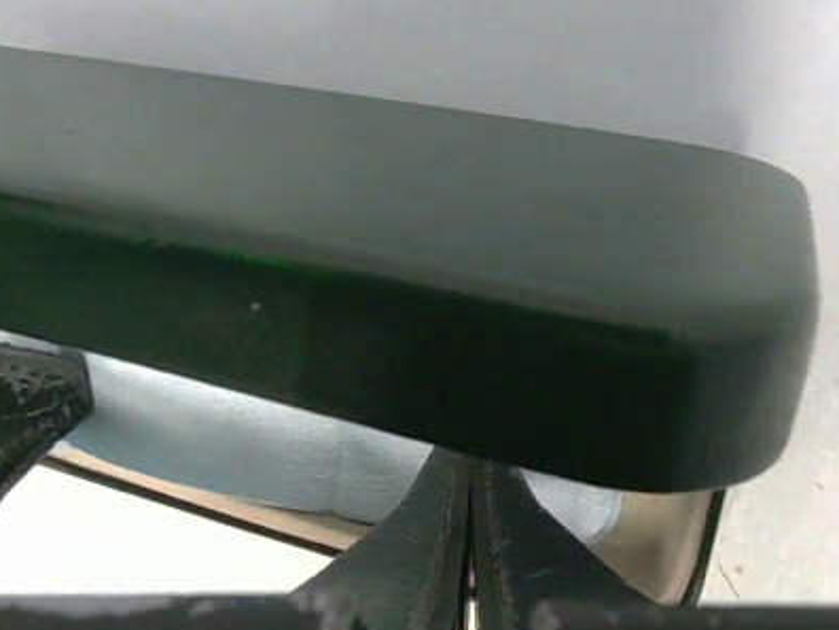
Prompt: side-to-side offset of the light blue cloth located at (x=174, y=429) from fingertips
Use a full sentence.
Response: The side offset from the fingertips to the light blue cloth located at (x=174, y=429) works out to 6 cm left.

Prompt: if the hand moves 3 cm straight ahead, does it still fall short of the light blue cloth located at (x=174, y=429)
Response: No

